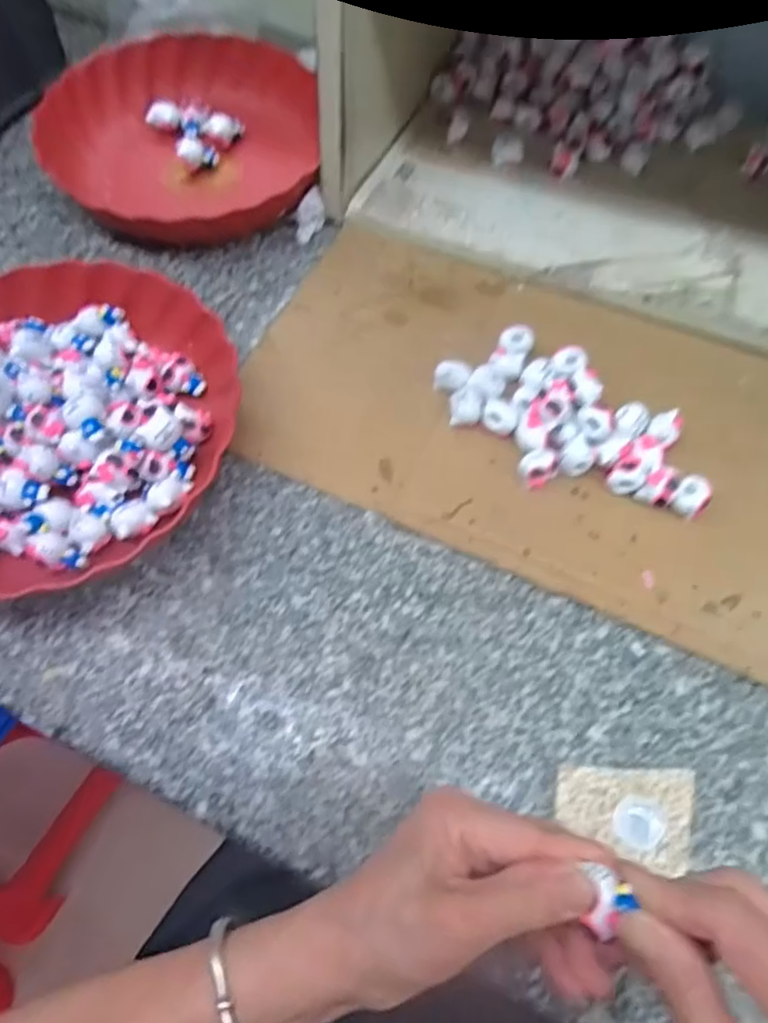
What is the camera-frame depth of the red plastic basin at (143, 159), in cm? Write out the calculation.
Opposite edges: (32, 138), (319, 138)
Physical span parallel to the image plane ≈ 24.4 cm
Apparent span = 319 - 32 = 287 px
Focal length ≈ 610 px
Depth = focal length · physical span / apparent span = 610 · 24.4 / 287 = 51.9 cm
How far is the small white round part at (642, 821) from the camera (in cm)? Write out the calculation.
Opposite edges: (635, 796), (635, 851)
Physical span parallel to the image plane ≈ 2.9 cm
Apparent span = 851 - 796 = 55 px
Depth = focal length · physical span / apparent span = 610 · 2.9 / 55 = 32.2 cm
